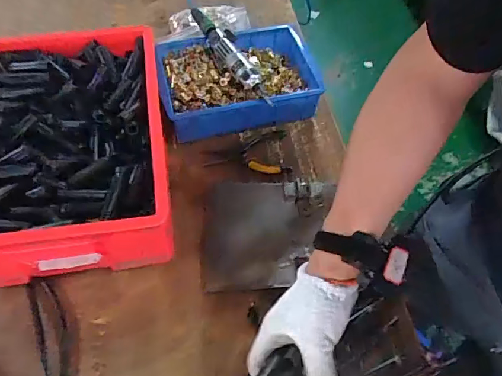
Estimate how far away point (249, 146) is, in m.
0.731
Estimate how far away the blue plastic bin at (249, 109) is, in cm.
81.7
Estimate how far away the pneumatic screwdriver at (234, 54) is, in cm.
77.6
